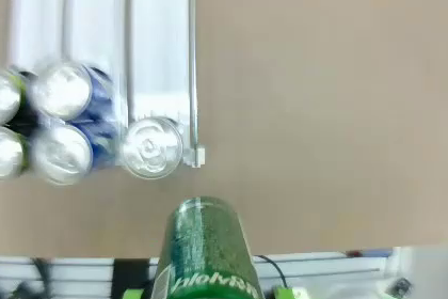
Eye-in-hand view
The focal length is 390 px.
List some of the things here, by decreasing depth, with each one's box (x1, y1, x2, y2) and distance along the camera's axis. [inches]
1. silver can: [119, 117, 183, 179]; 12.2 in
2. blue soda can: [31, 121, 117, 185]; 12.1 in
3. blue soda can: [29, 62, 114, 123]; 11.7 in

